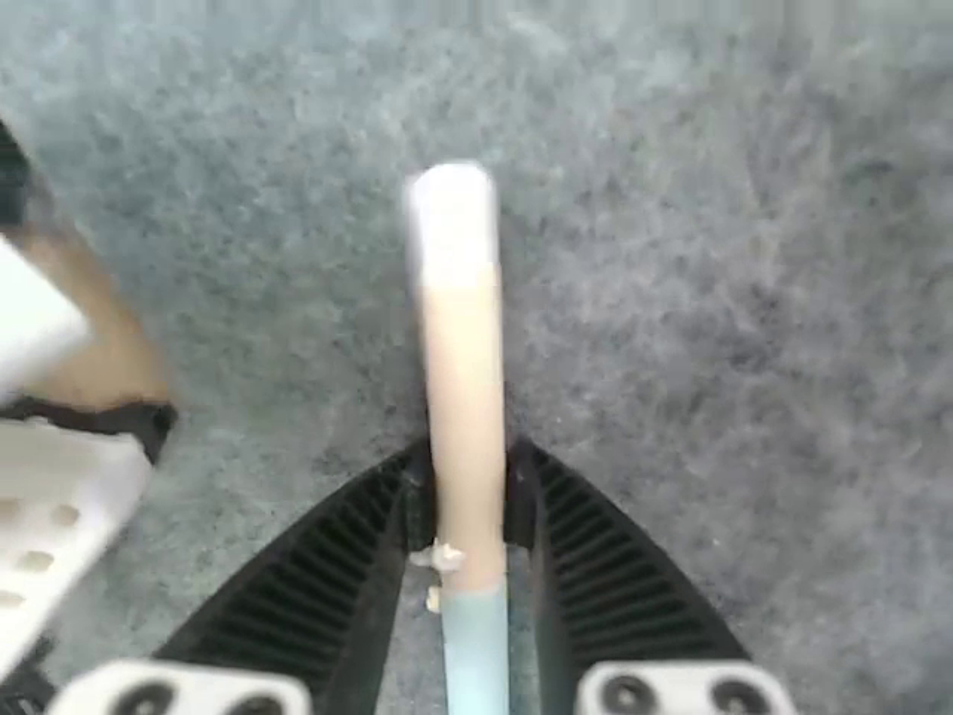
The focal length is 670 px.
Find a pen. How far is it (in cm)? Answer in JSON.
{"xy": [457, 358], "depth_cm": 12.6}
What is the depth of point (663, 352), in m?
0.14
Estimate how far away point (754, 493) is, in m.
0.15
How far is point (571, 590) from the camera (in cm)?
9.4
